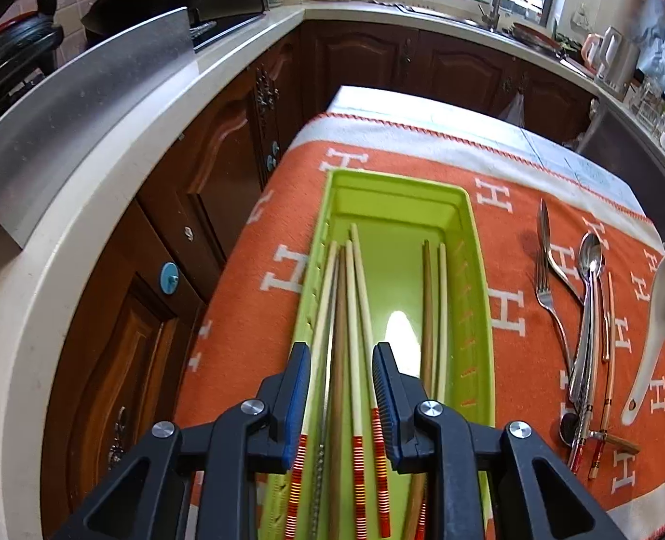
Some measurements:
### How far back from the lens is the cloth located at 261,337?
Maybe 0.203 metres.

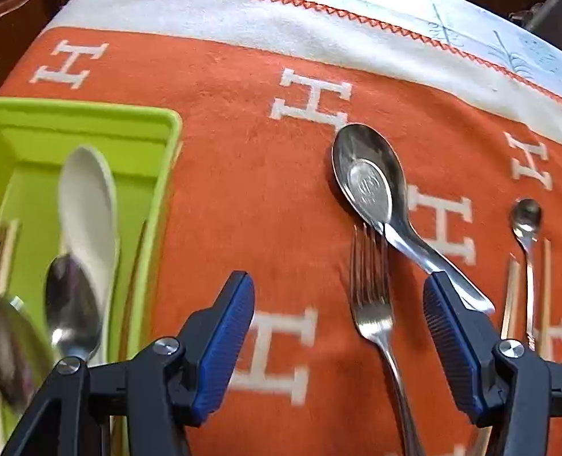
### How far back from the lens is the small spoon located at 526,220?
Maybe 0.190 metres.

